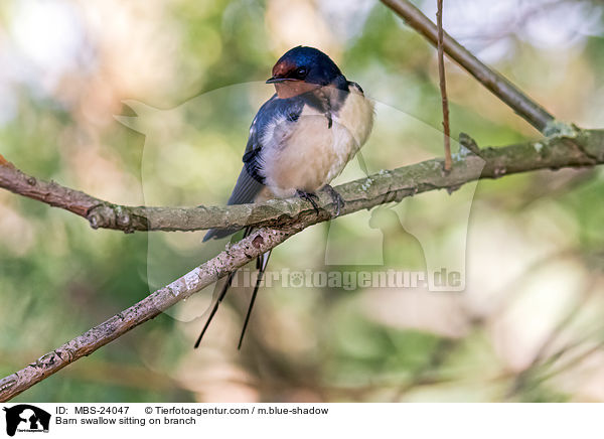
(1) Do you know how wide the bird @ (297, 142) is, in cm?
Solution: Best guess: 5.1 centimeters.
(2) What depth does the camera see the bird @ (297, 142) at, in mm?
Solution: Somewhere near 402 millimeters.
